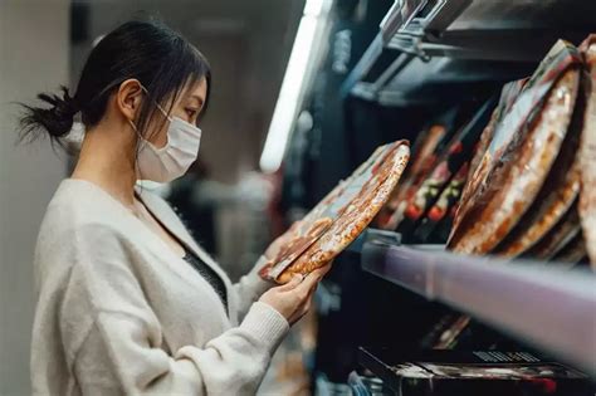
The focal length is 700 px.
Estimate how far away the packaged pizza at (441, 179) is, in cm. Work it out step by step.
Opposite edges: (492, 97), (425, 242)
Real size ≈ 32.3 cm
Size in the image = √((492 - 425)² + (242 - 97)²) = 160 px
Distance = focal length · real size / size in the image = 700 · 32.3 / 160 = 141.3 cm
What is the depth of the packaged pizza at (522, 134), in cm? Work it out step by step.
Opposite edges: (561, 41), (479, 253)
Real size ≈ 27.4 cm
Size in the image = √((561 - 479)² + (253 - 41)²) = 227 px
Distance = focal length · real size / size in the image = 700 · 27.4 / 227 = 84.5 cm
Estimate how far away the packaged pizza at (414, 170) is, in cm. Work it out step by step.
Opposite edges: (439, 124), (384, 229)
Real size ≈ 27.9 cm
Size in the image = √((439 - 384)² + (229 - 124)²) = 119 px
Distance = focal length · real size / size in the image = 700 · 27.9 / 119 = 164.1 cm
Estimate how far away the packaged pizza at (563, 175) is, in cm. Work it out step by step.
Opposite edges: (581, 94), (493, 254)
Real size ≈ 20.6 cm
Size in the image = √((581 - 493)² + (254 - 94)²) = 183 px
Distance = focal length · real size / size in the image = 700 · 20.6 / 183 = 78.8 cm
